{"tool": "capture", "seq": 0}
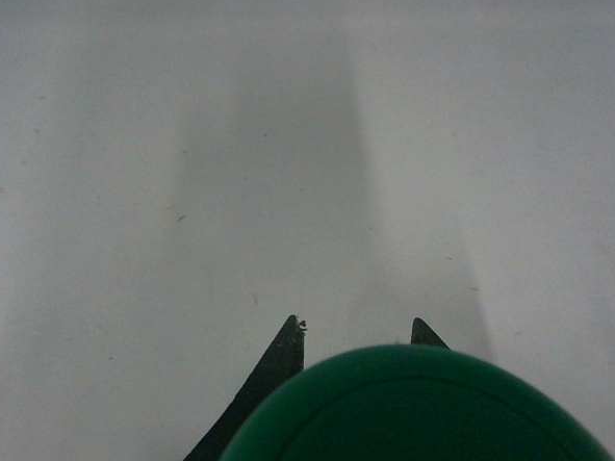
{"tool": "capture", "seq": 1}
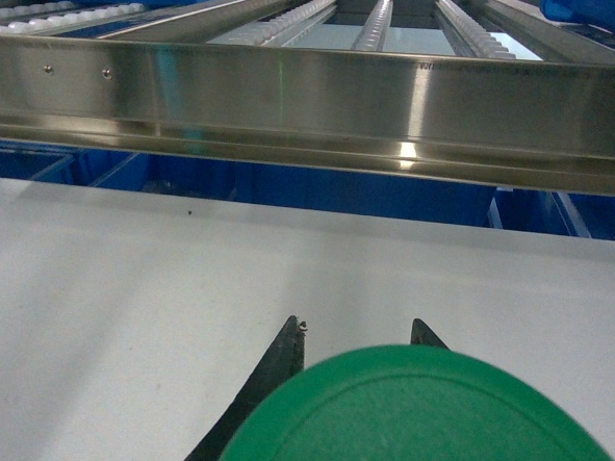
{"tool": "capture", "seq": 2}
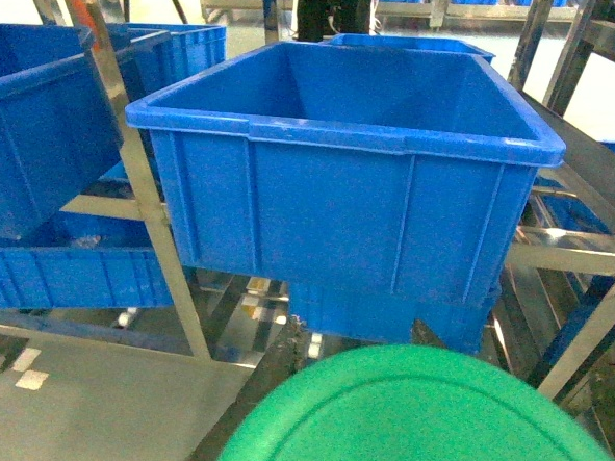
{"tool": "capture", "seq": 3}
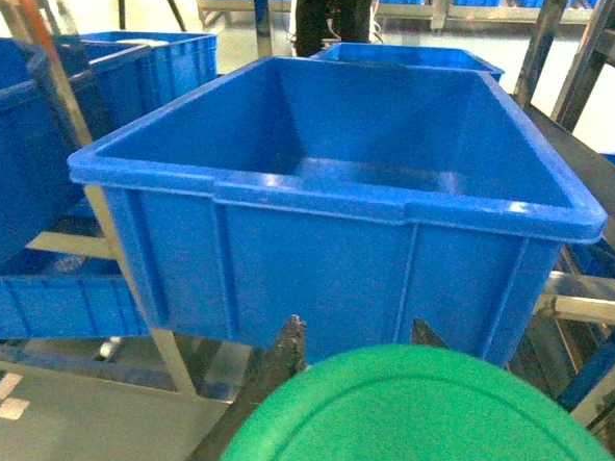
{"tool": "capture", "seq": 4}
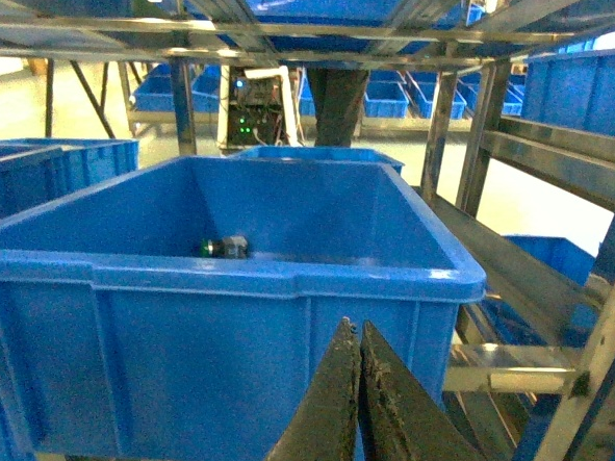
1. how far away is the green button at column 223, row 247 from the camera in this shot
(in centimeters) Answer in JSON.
{"result_cm": 69.6}
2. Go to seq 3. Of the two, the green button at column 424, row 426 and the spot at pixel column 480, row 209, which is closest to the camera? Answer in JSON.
{"result": "green button at column 424, row 426"}
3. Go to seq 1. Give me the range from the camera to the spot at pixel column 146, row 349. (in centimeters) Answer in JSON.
{"result_cm": 32.8}
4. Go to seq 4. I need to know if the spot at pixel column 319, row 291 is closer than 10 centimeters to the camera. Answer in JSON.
{"result": false}
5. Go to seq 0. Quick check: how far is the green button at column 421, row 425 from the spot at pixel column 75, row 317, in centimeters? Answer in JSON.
{"result_cm": 10.3}
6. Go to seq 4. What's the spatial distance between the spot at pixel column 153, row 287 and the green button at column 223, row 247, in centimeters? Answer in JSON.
{"result_cm": 45.5}
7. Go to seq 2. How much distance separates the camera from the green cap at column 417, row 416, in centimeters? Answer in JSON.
{"result_cm": 6.8}
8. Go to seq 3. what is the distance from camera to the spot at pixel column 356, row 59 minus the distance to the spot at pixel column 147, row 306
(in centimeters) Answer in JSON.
{"result_cm": 64.1}
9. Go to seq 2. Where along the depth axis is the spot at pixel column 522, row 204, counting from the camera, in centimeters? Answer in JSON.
{"result_cm": 33.6}
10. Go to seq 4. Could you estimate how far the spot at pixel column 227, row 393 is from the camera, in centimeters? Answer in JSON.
{"result_cm": 28.4}
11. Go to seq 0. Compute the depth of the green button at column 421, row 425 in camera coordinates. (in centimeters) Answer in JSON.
{"result_cm": 5.6}
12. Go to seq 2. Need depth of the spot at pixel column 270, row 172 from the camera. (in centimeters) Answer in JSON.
{"result_cm": 35.4}
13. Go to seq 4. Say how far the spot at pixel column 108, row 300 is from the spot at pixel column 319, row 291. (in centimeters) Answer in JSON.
{"result_cm": 13.3}
